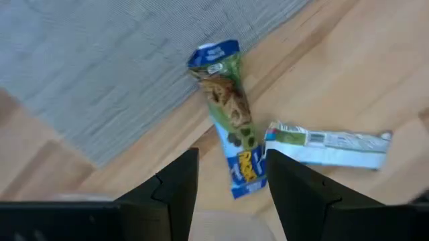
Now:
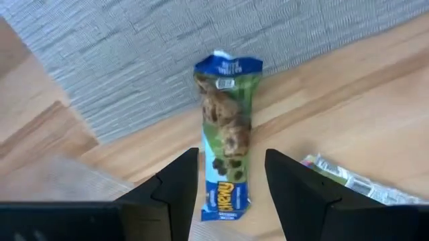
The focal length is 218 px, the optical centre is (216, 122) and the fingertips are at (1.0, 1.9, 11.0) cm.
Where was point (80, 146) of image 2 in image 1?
[77, 177]
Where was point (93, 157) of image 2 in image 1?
[93, 183]
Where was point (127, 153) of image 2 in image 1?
[123, 169]
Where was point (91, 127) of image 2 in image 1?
[85, 155]
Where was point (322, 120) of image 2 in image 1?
[273, 93]
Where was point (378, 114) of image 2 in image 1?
[308, 79]
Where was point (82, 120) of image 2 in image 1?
[76, 151]
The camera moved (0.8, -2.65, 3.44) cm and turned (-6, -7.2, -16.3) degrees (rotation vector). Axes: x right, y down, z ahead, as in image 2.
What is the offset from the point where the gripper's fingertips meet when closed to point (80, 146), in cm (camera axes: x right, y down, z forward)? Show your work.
In image 1: (77, 177)
Lens distortion: small
With the camera's turn undone = (77, 177) rotated by (6, 7.2, 16.3) degrees = (108, 117)
Disparity in y = 117 - 146 = -29 px
Pixels from centre = 117 - 122 = -5 px
Depth = (focal length * move down - pixels from centre * move ahead) / disparity = (218 * (-2.65) - (-5) * 3.44) / (-29) = (-577.7 - (-17.2)) / (-29) = -560.5 / (-29) = 19.3 cm
Right of the camera ~ -12.2 cm
Down from the camera ~ 2.1 cm
From the fingertips = (right, down, depth) - fingertips = (-12.2, 2.1, 19.3) - (1.0, 1.9, 11.0) = (-13.2, 0.2, 8.3) cm
If I closed now, would that point be between the fingertips? no
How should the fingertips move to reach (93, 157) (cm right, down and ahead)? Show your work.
In image 1: (93, 183)
Lens distortion: small
With the camera's turn undone = (93, 183) rotated by (6, 7.2, 16.3) degrees = (120, 126)
Disparity in y = 126 - 157 = -31 px
Pixels from centre = 126 - 122 = 4 px
Depth = (focal length * move down - pixels from centre * move ahead) / disparity = (218 * (-2.65) - 4 * 3.44) / (-31) = (-577.7 - 13.76) / (-31) = -591.46 / (-31) = 19.1 cm
Right of the camera = (x - centre x) * depth / focal length = (93 - 216) * 19.1 / 218 = -10.8 cm
Down from the camera = (y - centre y) * depth / focal length = (157 - 122) * 19.1 / 218 = 3.1 cm
From the fingertips = (right, down, depth) - fingertips = (-10.8, 3.1, 19.1) - (1.0, 1.9, 11.0) = (-11.8, 1.2, 8.1) cm
If I closed now, would that point be between the fingertips? no
